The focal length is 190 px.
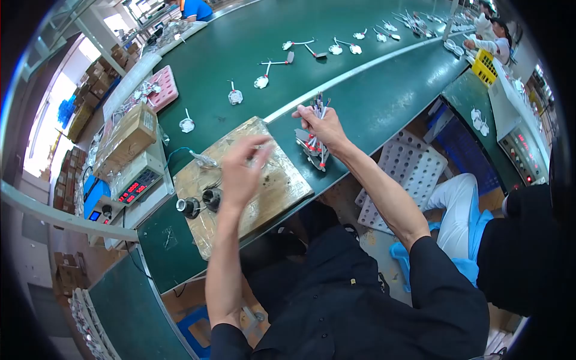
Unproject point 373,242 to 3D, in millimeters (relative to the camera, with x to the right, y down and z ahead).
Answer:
(574, 407, 1041)

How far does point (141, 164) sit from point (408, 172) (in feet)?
3.840

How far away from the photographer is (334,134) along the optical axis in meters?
0.355

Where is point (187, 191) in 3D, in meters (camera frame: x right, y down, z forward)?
(-0.281, 0.035, 0.483)

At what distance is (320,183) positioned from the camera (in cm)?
45.3

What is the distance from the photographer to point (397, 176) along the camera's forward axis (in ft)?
2.882

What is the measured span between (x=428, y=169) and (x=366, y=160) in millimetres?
747

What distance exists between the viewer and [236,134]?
1.673 feet

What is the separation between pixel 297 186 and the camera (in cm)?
43.6

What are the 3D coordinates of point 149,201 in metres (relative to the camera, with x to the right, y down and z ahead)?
(-0.447, 0.073, 0.490)

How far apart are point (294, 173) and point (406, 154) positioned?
72.7 centimetres

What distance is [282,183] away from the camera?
17.50 inches

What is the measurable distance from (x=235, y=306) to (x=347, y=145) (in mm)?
410

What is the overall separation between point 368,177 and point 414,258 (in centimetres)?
19.6

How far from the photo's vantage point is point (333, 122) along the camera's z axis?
360 mm

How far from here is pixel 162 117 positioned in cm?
64.6

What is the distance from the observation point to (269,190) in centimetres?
44.4

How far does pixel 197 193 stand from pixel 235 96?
0.345m
